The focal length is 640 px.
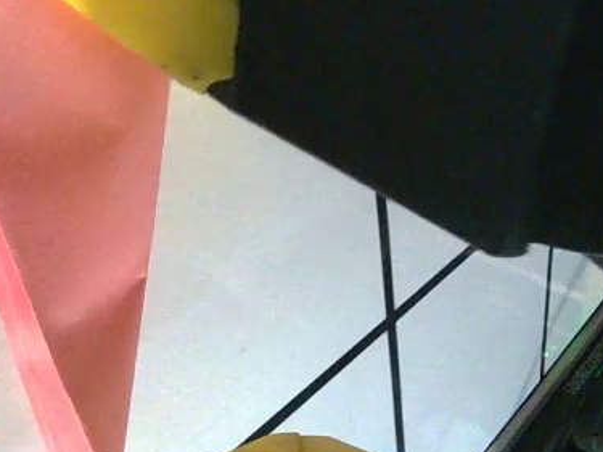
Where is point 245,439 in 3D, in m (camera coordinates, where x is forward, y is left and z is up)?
(0.137, 0.012, -0.047)

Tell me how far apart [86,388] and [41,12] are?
0.188 ft

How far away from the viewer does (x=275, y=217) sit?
127 millimetres

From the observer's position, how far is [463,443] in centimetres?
23.2

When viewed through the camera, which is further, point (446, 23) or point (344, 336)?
point (344, 336)

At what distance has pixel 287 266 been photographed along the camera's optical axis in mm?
133

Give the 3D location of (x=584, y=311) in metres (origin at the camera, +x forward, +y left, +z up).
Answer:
(0.301, -0.133, -0.040)

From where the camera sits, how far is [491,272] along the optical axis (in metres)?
0.210

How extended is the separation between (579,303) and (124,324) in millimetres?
245

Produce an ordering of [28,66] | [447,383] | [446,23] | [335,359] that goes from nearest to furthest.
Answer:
[446,23] → [28,66] → [335,359] → [447,383]

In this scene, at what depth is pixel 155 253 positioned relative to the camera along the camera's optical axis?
0.107 meters

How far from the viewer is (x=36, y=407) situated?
9.7 cm

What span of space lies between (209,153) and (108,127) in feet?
0.068

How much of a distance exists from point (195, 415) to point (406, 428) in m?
0.091

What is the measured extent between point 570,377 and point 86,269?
0.866 feet

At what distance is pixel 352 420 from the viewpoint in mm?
169

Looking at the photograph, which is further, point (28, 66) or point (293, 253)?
point (293, 253)

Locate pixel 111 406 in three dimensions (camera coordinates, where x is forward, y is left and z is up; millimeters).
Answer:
(106, 32, -31)

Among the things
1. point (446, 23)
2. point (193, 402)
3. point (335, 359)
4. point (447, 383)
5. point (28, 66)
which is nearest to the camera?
point (446, 23)

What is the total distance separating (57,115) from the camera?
0.288 ft

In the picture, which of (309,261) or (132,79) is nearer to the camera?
(132,79)

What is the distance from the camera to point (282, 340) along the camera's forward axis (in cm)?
13.8
